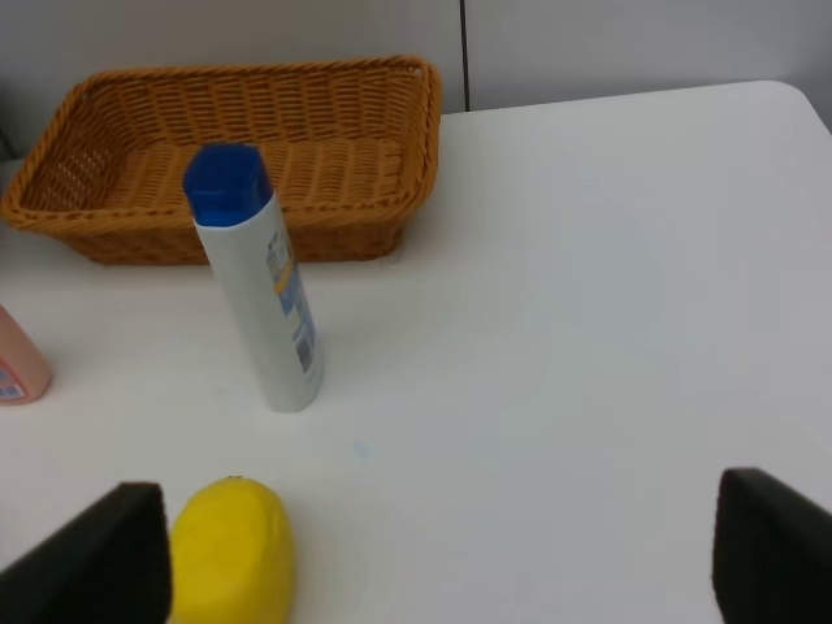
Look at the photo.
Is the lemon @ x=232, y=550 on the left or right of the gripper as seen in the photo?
Left
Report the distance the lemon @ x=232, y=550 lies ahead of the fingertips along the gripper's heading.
19.1 centimeters
